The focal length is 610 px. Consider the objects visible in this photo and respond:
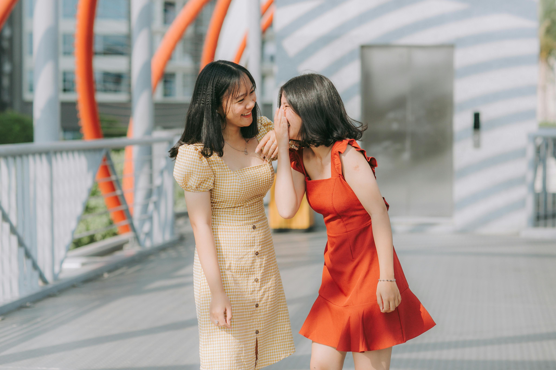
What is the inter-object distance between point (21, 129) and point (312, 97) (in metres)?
22.6

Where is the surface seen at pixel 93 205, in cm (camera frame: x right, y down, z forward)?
(-398, 44, 1305)

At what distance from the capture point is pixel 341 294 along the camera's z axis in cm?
227

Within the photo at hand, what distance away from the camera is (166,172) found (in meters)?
7.13

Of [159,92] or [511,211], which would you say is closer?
[511,211]

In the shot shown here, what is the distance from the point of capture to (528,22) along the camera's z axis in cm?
786

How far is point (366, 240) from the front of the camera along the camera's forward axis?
2227 mm

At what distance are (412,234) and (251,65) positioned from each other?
313 centimetres

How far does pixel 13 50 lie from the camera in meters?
34.8

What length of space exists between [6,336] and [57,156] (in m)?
1.68

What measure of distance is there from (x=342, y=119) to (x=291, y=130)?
189 millimetres

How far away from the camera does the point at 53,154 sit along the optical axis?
16.3 feet

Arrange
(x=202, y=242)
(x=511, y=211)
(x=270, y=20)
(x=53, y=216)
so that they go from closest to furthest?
(x=202, y=242), (x=53, y=216), (x=511, y=211), (x=270, y=20)

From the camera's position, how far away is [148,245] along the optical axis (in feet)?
22.8

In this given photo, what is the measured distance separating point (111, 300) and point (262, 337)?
2.83 m

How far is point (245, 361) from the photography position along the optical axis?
2.19 meters

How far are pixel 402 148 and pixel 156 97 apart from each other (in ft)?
104

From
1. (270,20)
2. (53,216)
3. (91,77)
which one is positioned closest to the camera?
(53,216)

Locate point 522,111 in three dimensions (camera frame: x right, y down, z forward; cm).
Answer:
(320, -96, 794)

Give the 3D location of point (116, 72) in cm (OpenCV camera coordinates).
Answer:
(-1037, -722, 3897)

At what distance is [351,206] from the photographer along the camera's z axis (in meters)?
2.19

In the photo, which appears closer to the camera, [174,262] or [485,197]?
[174,262]

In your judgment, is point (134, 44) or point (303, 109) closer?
point (303, 109)
